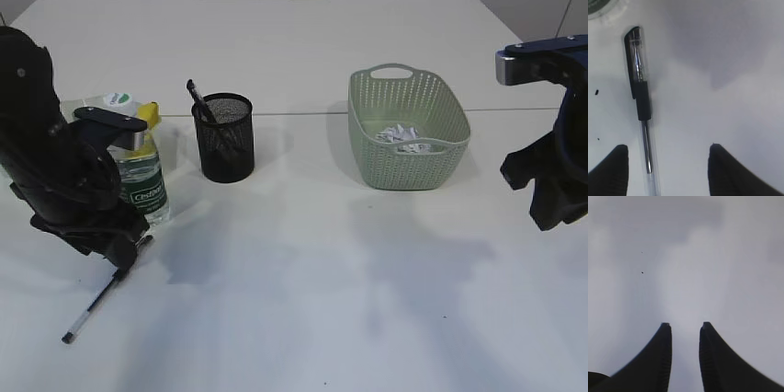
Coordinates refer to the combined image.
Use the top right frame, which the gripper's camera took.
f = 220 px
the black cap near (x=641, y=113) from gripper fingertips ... 58 millimeters
